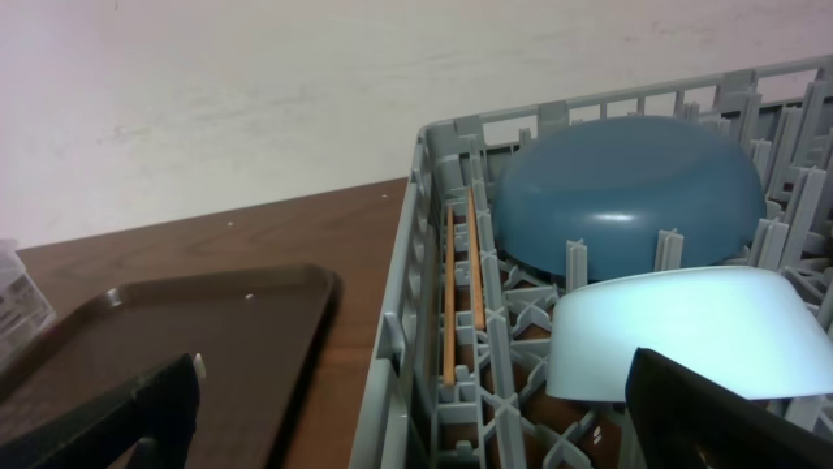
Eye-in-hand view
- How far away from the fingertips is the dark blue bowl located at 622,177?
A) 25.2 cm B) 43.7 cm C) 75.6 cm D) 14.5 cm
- A) 25.2 cm
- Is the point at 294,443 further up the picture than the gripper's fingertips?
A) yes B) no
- B) no
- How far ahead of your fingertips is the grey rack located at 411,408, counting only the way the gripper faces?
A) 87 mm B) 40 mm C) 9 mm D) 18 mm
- A) 87 mm
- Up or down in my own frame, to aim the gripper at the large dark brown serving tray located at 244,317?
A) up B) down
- B) down
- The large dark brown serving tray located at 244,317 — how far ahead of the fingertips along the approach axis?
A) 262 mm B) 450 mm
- A) 262 mm
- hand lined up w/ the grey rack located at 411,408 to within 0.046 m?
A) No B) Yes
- A) No
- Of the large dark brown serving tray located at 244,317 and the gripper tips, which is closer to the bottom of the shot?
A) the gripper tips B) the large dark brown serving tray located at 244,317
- A) the gripper tips
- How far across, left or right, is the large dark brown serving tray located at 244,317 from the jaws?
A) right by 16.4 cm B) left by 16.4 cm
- B) left by 16.4 cm
